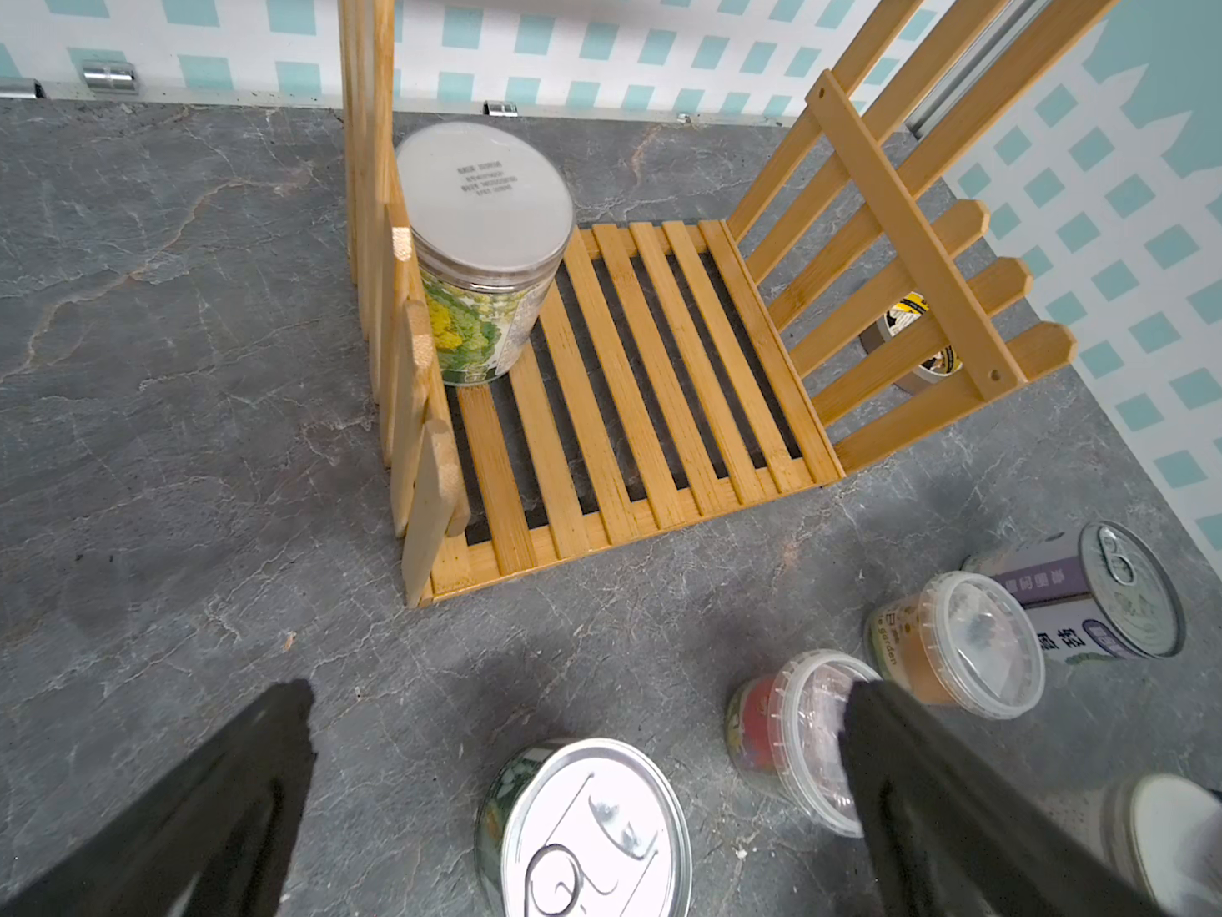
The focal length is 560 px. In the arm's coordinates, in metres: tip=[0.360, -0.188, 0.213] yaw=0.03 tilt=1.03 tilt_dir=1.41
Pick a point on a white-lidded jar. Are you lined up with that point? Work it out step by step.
White-lidded jar: pixel (483, 189)
Spot straight below the gripper: (446, 741)
Error right in the image: about -0.019 m (measured parallel to the ground, though from here the point appears right of the landing spot)
Error up in the image: about 0.202 m
Image right, in the arm's axes = (cos(yaw), sin(yaw)) = (cos(0.03), sin(0.03)) = (1.000, 0.030)
Image up, in the arm's axes = (-sin(yaw), cos(yaw)) = (-0.030, 1.000)
Move = error right * image right + error up * image up = -0.019 * (1.000, 0.030) + 0.202 * (-0.030, 1.000) = (-0.025, 0.201) m
Goal = tip + move = (0.360, -0.188) + (-0.025, 0.201) = (0.335, 0.013) m
Distance to move = sqrt((-0.025)^2 + 0.201^2) = 0.203 m
Lined up (within 0.02 m)? 0.203 >= 0.02, so no
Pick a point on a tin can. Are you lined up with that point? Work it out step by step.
Tin can: pixel (1089, 581)
Spot straight below the gripper: (446, 741)
Error right in the image: about 0.349 m
Error up in the image: about 0.074 m
Image right, in the arm's axes = (cos(yaw), sin(yaw)) = (cos(0.03), sin(0.03)) = (1.000, 0.030)
Image up, in the arm's axes = (-sin(yaw), cos(yaw)) = (-0.030, 1.000)
Move = error right * image right + error up * image up = 0.349 * (1.000, 0.030) + 0.074 * (-0.030, 1.000) = (0.347, 0.084) m
Goal = tip + move = (0.360, -0.188) + (0.347, 0.084) = (0.707, -0.104) m
Distance to move = sqrt(0.347^2 + 0.084^2) = 0.357 m
Lined up (within 0.02 m)? 0.357 >= 0.02, so no
